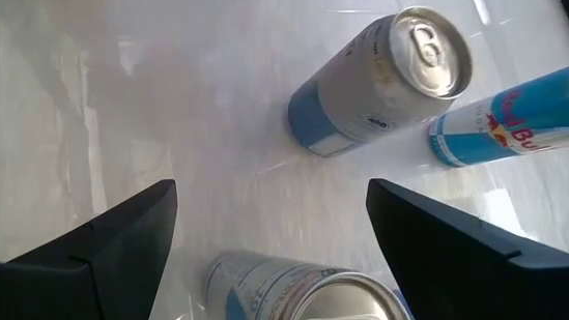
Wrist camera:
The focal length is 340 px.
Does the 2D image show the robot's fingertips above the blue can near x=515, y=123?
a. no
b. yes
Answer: a.
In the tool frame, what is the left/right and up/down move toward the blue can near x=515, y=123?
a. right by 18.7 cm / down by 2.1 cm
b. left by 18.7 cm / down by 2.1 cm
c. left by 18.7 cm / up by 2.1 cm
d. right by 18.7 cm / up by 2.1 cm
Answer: a.
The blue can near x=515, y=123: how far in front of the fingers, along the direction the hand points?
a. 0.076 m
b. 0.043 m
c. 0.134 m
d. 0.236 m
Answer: c.
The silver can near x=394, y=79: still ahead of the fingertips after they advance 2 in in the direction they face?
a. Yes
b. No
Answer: a.
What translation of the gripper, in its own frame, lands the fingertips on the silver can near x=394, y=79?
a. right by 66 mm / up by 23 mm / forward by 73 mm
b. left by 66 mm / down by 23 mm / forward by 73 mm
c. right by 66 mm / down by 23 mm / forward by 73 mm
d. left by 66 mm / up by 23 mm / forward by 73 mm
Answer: a.
